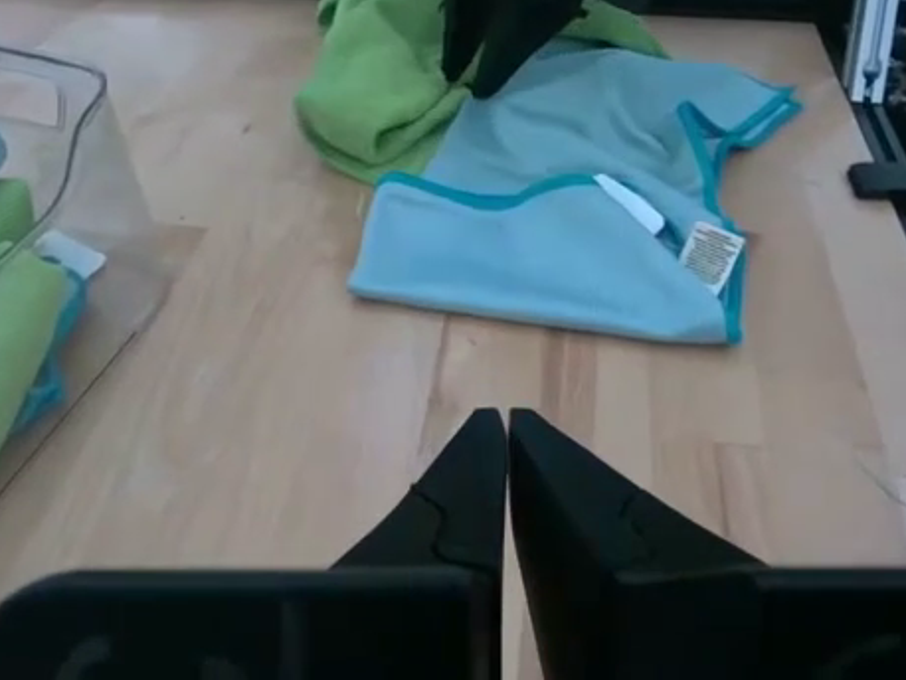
Question: With the camera at the origin and axes x right, y down, z forward, what are the coordinates of the white tag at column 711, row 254 in inches?
Answer: 5.0, -1.4, 12.0

